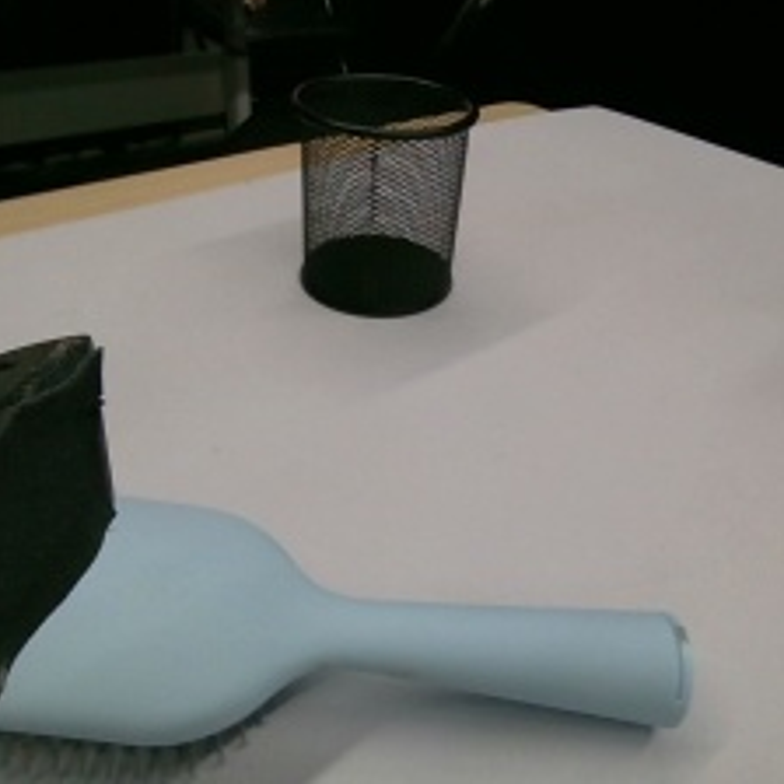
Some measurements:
Q: Given the location of the brush near <264, 631>, what camera-frame translation (left/right, up/down, forward/back) would bring the cup near <379, 190> to it? Answer in cm. No need to be exact.
A: left 2, down 15, back 16
Q: Given a 3 cm finger opening, is the cup too wide? Yes or no?
A: Yes.
